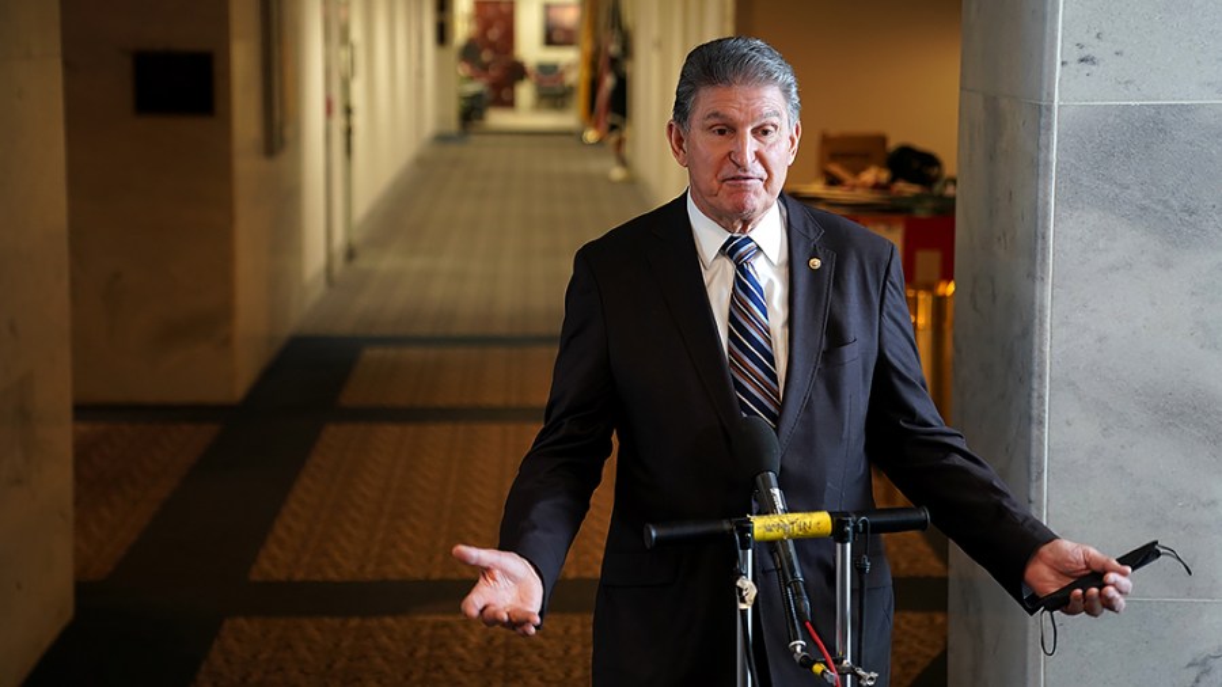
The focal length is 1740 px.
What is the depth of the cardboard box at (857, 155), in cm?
922.7
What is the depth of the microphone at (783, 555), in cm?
208.2
